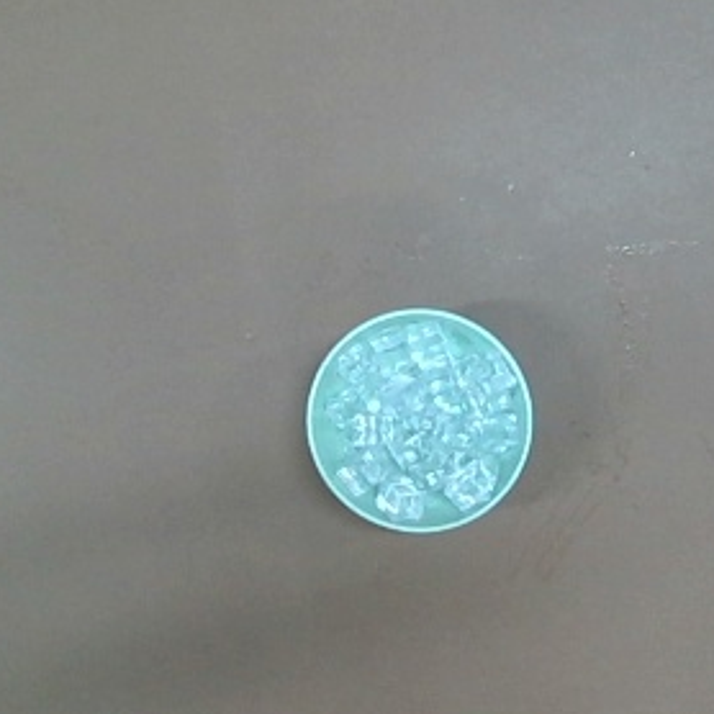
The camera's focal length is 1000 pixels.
[request] Give me the width of the pale green round dish at (417, 401), please. [centimetres]
[reply] Looks like 13.5 centimetres.
[request] what depth is the pale green round dish at (417, 401) at
[centimetres]
[reply] It's roughly 60.8 centimetres from the lens.
